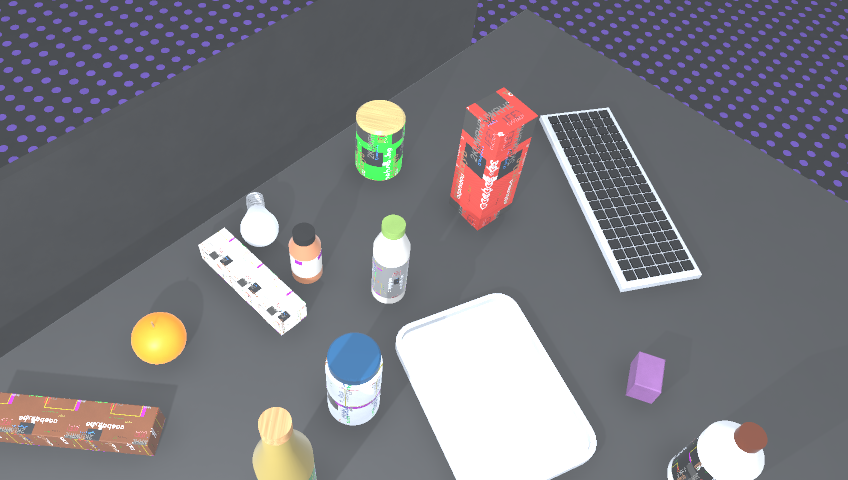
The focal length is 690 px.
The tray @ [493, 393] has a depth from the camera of 90.0 centimetres.
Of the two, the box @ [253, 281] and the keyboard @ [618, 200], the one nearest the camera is the box.
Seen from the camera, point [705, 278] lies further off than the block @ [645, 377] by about 14.8 centimetres.
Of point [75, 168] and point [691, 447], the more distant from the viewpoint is point [75, 168].
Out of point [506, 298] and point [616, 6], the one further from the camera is point [616, 6].
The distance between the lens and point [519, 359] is 93.2 centimetres.
